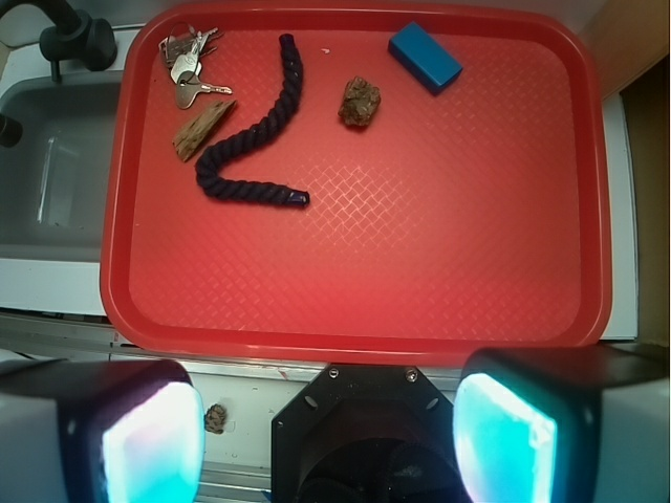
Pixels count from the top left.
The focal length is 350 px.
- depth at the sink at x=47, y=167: 34 cm.
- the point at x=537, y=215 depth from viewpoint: 28 cm.
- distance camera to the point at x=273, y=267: 28 cm.
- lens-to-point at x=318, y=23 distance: 30 cm.
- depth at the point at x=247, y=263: 28 cm.
